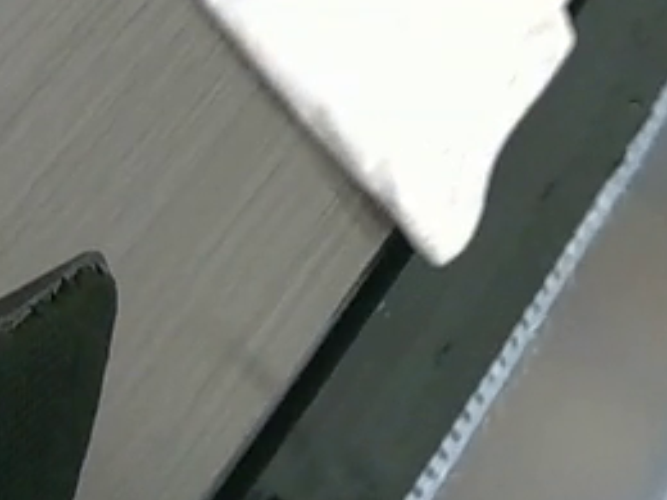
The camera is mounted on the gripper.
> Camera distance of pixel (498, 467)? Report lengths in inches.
22
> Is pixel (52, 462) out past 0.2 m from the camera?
No
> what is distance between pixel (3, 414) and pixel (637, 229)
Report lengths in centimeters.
52
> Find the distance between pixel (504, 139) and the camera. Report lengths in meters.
0.45
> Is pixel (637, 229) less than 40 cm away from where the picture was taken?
No
